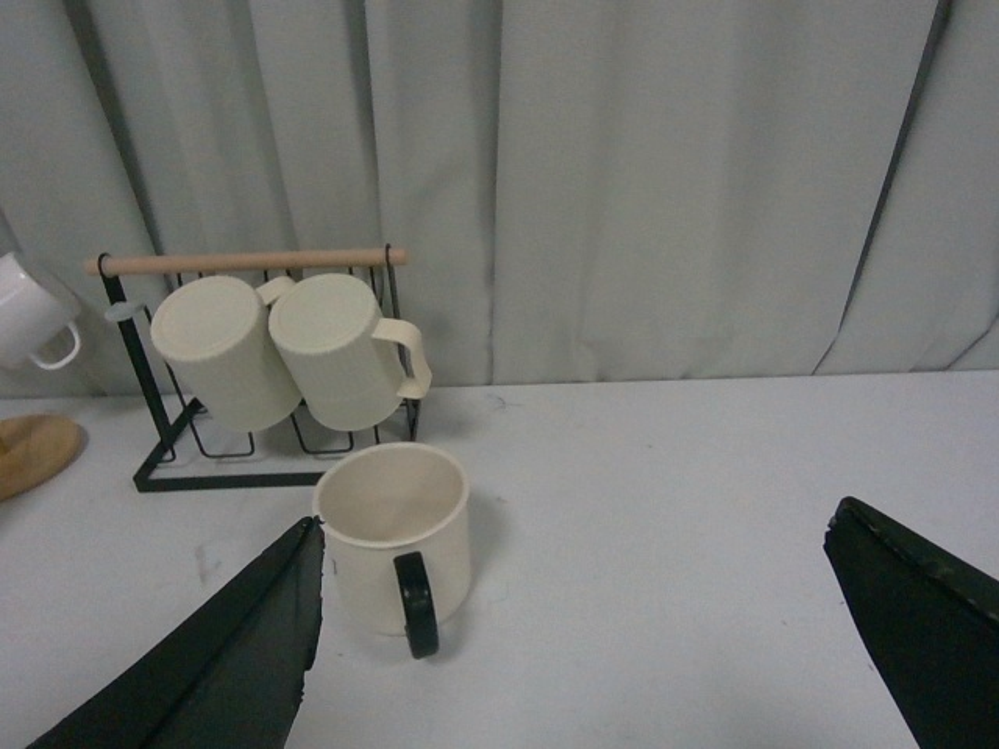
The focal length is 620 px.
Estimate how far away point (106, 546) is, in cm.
45.6
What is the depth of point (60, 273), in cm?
53.8
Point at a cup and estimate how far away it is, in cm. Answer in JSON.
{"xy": [391, 506], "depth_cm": 43.9}
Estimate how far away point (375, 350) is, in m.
0.43
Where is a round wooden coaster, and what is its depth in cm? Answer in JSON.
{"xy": [39, 445], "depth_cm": 54.9}
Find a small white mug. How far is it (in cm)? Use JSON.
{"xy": [334, 339], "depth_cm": 40.9}
